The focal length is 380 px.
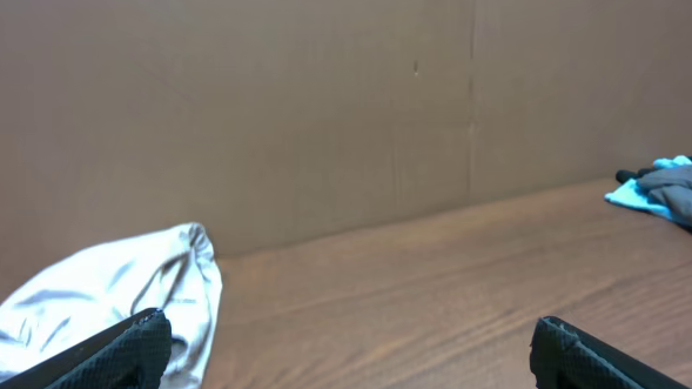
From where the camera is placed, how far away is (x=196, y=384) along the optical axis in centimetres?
38.6

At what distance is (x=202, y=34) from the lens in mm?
486

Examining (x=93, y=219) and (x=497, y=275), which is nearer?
(x=497, y=275)

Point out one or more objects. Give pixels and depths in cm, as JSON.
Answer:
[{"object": "brown cardboard wall", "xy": [328, 101], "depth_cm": 56.0}]

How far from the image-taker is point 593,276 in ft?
1.564

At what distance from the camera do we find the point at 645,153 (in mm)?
764

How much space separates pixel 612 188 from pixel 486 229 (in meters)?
0.288

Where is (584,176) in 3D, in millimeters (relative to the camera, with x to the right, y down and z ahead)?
(476, -35, 746)

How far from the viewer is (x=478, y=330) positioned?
41.7 centimetres

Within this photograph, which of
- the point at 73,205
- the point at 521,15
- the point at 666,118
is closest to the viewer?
the point at 73,205

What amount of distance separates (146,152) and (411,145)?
39.3 centimetres

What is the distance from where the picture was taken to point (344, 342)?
16.62 inches

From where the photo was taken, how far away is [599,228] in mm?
577

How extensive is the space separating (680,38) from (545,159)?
1.076 feet

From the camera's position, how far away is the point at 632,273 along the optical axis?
47.5 centimetres

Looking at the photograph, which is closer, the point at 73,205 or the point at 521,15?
the point at 73,205

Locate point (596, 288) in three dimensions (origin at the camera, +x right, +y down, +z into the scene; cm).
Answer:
(30.6, 11.5, 45.6)

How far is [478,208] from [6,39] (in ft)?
2.289
